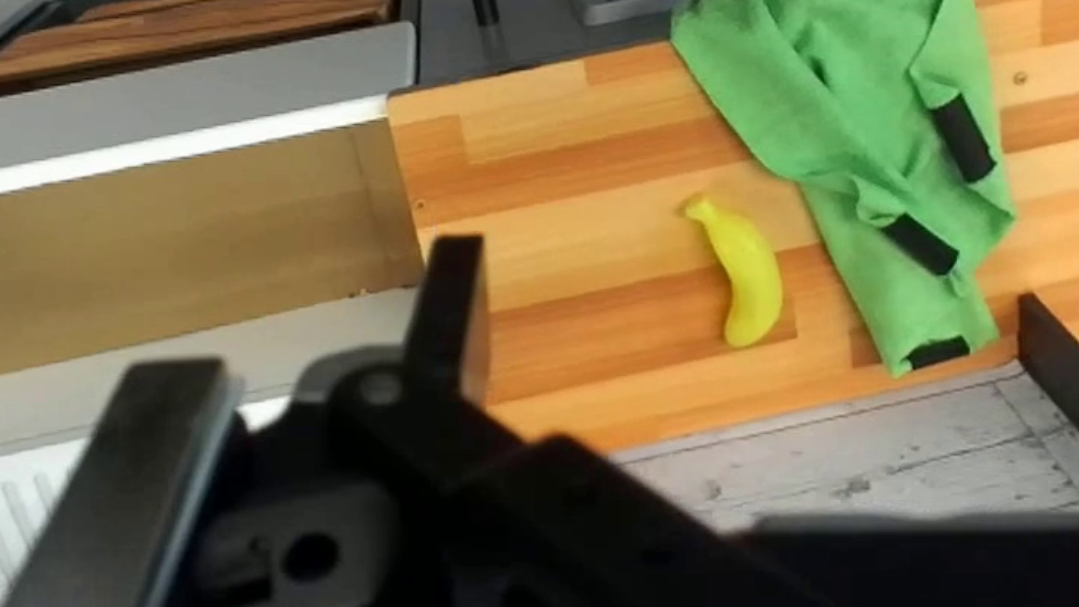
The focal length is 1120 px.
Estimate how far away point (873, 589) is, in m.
0.086
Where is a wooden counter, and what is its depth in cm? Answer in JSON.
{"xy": [546, 159], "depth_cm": 59.6}
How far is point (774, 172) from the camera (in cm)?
59.3
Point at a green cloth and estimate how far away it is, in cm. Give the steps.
Location: (852, 68)
Endpoints: (798, 193), (989, 64)
Span in the image = sqrt((989 - 798)^2 + (193 - 64)^2) = 230 px
Physical span: about 11.9 cm
Depth = focal length * physical span / span in the image = 1120 * 11.9 / 230 = 57.9 cm
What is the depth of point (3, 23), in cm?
91.9
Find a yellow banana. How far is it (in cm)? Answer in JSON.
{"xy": [745, 277], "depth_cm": 61.0}
